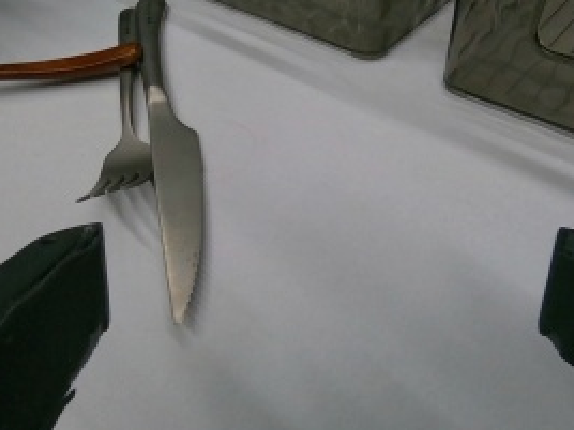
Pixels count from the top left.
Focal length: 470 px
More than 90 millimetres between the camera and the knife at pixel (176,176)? yes
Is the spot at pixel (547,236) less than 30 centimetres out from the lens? yes
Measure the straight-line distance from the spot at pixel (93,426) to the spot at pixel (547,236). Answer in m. roughly 0.153 metres
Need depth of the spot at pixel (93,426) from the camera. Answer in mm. roughly 131 millimetres
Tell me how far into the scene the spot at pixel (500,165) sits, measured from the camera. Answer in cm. roughly 17.9 centimetres
